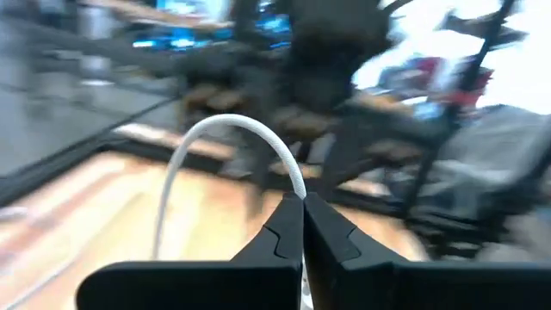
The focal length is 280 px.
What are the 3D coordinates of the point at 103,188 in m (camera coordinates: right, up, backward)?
(-0.338, -0.060, -0.537)

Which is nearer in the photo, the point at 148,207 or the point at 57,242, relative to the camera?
the point at 57,242

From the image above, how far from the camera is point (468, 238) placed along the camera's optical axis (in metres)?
0.704

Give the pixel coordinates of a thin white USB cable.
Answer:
[227,119]

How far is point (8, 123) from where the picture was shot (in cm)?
211.3

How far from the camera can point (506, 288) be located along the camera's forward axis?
35mm

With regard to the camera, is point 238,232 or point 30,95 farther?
point 30,95

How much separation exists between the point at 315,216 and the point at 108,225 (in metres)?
0.478

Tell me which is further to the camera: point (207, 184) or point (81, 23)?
point (81, 23)

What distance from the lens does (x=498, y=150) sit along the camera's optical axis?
1.220m

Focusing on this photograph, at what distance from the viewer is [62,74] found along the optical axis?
9.187 ft

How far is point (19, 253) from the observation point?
36.6 cm

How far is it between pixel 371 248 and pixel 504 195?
82.1 cm

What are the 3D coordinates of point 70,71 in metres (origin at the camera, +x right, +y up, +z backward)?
(-2.125, 0.884, -2.822)

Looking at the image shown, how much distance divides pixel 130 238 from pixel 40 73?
10.763 feet

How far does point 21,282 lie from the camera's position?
33.3cm

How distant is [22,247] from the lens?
377 millimetres

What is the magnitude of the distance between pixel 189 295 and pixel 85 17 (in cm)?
342.2
